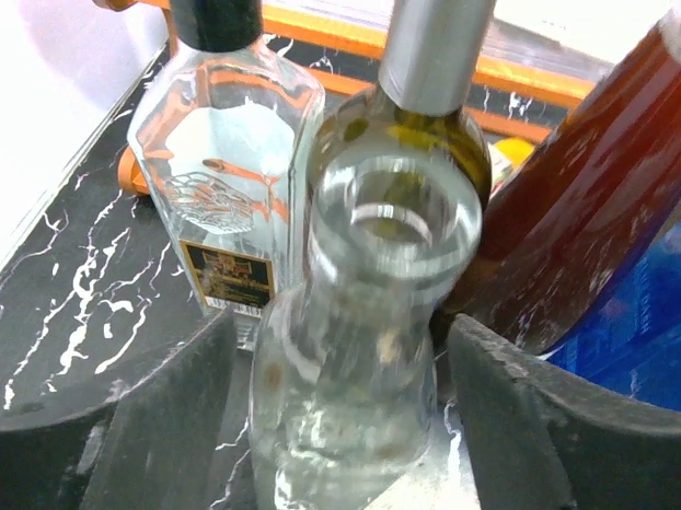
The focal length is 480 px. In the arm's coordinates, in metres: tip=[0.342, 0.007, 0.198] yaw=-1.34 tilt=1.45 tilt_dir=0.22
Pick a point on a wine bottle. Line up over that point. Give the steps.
Wine bottle: pixel (575, 218)
Going straight down, the gripper lands at: (314, 449)
Error right in the image ~ 0.085 m
Error up in the image ~ 0.041 m
Image right, in the arm's axes = (cos(yaw), sin(yaw)) = (cos(-1.34), sin(-1.34)) = (0.229, -0.973)
Image up, in the arm's axes = (-sin(yaw), cos(yaw)) = (0.973, 0.229)
Move = error right * image right + error up * image up = 0.085 * (0.229, -0.973) + 0.041 * (0.973, 0.229) = (0.059, -0.073) m
Target = tip + move = (0.342, 0.007) + (0.059, -0.073) = (0.401, -0.066) m
Length of the move = sqrt(0.059**2 + (-0.073)**2) = 0.094 m
Lined up before moving (within 0.02 m)? 0.094 >= 0.02, so no
